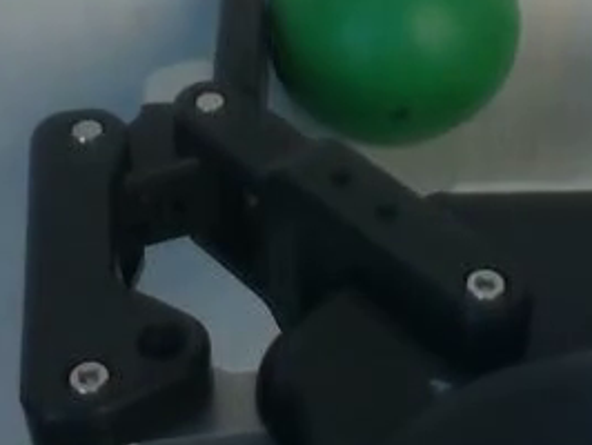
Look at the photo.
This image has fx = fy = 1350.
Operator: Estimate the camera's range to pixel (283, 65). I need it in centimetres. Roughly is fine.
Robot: About 22cm
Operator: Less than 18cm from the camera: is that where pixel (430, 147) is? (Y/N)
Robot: N
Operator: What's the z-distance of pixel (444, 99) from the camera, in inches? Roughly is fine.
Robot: About 9in
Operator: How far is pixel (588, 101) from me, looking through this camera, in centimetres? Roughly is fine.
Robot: About 27cm
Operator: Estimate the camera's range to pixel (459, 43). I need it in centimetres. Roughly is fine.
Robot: About 21cm
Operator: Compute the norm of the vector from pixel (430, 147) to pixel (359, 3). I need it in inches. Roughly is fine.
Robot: About 3in
